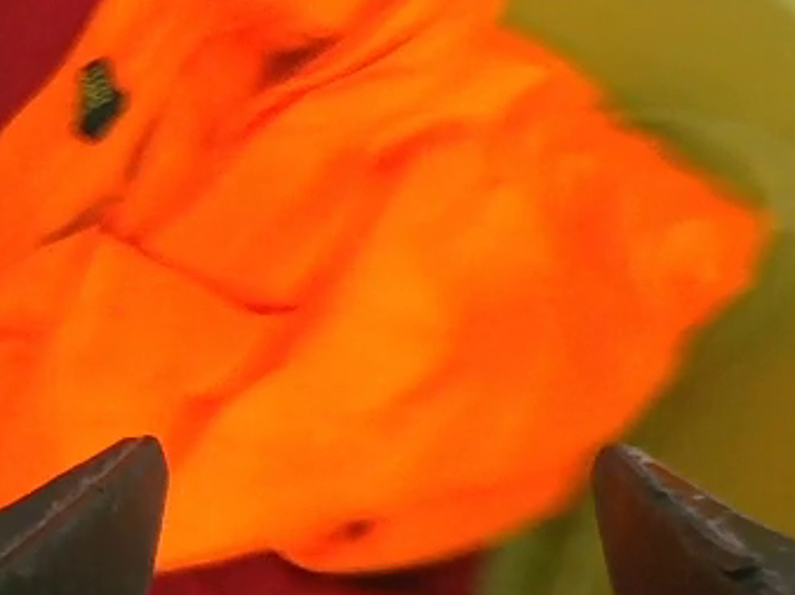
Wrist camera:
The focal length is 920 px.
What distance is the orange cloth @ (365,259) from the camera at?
25.5 centimetres
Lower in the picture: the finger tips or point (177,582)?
Point (177,582)
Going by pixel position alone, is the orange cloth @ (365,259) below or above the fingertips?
Above
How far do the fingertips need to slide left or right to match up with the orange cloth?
Left: 0.6 centimetres
